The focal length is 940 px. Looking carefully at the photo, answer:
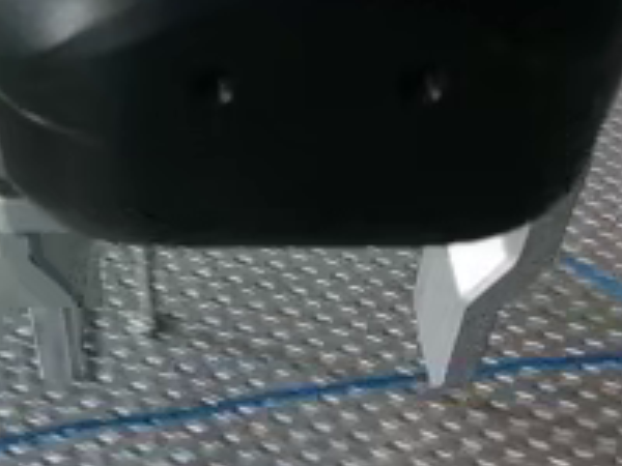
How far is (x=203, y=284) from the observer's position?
0.561m

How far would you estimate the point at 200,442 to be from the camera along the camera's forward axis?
461 millimetres

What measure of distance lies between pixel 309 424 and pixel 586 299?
0.184m

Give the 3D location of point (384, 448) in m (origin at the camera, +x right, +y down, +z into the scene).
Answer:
(0.036, 0.105, 0.462)

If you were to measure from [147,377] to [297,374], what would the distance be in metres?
0.080

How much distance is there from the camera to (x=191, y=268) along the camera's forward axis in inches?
22.52

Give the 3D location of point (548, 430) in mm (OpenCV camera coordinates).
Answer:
(115, 97, 476)

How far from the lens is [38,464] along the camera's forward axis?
1.461 feet

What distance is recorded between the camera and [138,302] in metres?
0.546

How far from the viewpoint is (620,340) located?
52.9 cm

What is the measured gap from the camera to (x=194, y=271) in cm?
57.0

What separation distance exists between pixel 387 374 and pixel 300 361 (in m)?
0.046

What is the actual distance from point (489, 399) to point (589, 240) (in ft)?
0.512

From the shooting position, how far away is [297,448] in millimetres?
459

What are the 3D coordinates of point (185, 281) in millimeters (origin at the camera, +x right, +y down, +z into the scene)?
(-75, 29, 563)

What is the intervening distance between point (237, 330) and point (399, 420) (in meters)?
0.107

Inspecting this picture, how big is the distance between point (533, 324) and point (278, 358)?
0.142 m

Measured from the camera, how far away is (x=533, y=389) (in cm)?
49.8
